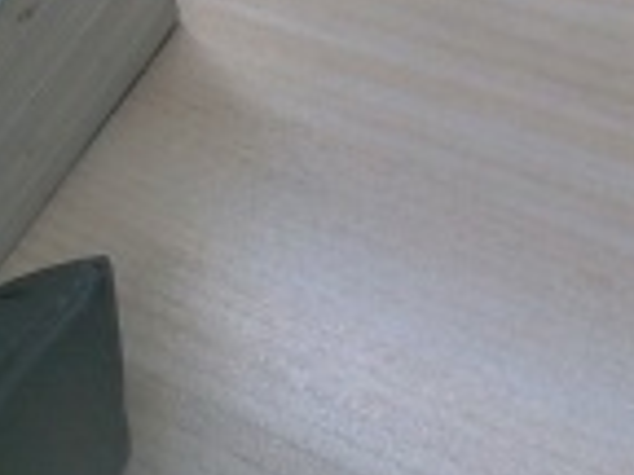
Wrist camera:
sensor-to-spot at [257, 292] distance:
113 millimeters
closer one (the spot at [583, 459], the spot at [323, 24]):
The spot at [583, 459]
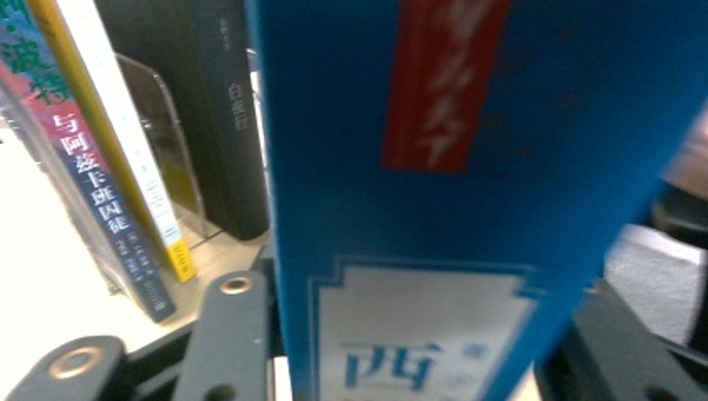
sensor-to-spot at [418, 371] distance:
68 millimeters
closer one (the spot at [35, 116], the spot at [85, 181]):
The spot at [35, 116]
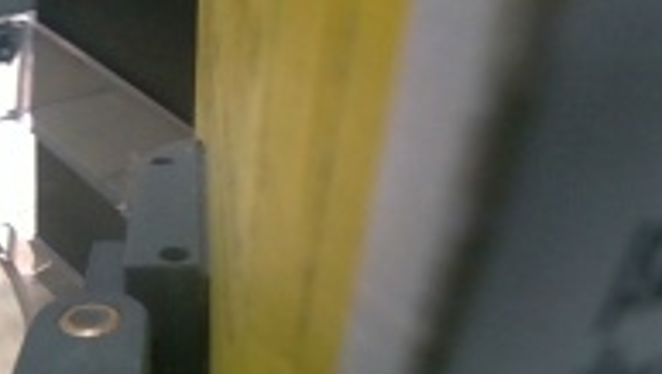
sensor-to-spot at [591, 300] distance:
47 millimeters
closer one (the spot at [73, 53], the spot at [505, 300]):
The spot at [505, 300]
